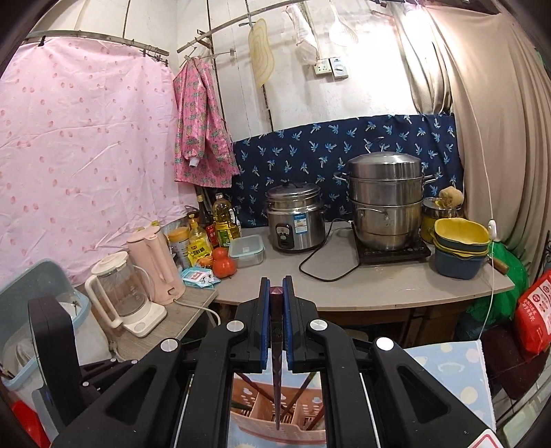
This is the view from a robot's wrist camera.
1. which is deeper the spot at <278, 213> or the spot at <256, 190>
spot at <256, 190>
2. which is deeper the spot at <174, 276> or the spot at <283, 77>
spot at <283, 77>
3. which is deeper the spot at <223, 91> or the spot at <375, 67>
spot at <223, 91>
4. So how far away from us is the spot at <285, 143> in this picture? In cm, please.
98.9
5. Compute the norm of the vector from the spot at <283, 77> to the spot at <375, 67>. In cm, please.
51.2
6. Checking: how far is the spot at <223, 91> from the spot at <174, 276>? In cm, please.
107.2
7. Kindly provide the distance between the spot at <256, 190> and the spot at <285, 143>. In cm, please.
31.3
